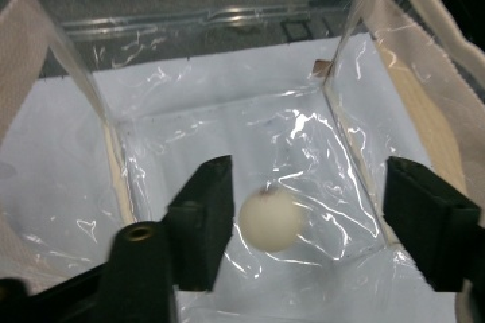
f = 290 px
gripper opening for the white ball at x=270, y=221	6.2 cm
